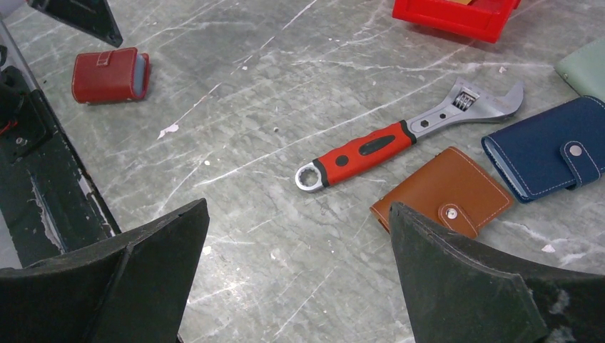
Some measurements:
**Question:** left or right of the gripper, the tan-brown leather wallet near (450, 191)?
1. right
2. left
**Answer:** 1

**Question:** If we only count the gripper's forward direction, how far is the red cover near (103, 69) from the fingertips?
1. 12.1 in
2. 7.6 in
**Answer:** 1

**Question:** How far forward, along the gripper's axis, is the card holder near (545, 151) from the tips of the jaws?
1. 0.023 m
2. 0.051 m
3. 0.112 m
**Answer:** 3

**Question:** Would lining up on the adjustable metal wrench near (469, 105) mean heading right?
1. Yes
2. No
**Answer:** 1

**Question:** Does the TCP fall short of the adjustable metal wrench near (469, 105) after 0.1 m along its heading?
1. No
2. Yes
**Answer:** 2

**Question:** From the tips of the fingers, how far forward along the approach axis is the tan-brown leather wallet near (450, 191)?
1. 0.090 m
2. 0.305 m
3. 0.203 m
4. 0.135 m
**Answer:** 1

